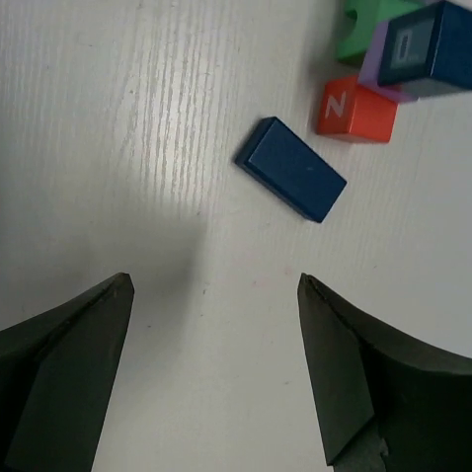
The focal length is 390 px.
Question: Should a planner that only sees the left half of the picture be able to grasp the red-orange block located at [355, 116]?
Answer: no

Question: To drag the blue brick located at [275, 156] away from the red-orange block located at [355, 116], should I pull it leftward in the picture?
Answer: yes

